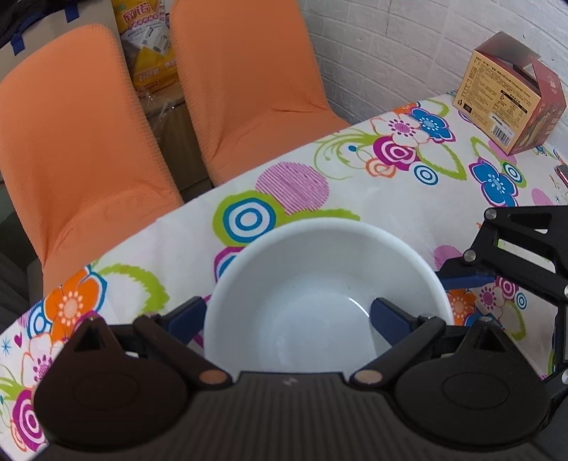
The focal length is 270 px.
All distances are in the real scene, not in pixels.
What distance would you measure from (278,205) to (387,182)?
0.101 meters

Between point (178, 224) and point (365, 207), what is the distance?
0.479 ft

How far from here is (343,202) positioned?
0.681ft

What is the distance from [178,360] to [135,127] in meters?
0.509

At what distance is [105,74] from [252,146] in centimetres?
38.2

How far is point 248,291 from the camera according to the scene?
12.5 centimetres

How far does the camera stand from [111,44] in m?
0.304

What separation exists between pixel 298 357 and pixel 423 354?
82 millimetres

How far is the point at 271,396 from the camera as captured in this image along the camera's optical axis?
54mm

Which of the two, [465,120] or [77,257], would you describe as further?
[77,257]

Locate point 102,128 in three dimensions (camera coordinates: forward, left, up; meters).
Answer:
(0.385, 0.372, 0.209)

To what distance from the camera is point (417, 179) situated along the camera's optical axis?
229mm

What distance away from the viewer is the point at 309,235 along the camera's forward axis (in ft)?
0.430

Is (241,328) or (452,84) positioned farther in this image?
(452,84)

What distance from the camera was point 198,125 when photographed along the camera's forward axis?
532 millimetres

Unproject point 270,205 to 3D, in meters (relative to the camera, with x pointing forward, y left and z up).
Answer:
(0.201, 0.017, 0.024)

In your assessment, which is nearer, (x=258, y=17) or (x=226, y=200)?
(x=226, y=200)

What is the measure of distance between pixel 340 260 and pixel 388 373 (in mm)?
81

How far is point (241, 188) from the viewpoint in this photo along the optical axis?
0.686ft

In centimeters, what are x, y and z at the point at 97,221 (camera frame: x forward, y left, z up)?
(46.2, 42.7, 3.1)

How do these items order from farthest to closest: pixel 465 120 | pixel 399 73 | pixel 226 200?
pixel 399 73 > pixel 465 120 > pixel 226 200

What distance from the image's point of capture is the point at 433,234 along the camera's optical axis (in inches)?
7.71

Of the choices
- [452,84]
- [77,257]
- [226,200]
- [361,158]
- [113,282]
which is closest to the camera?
[113,282]
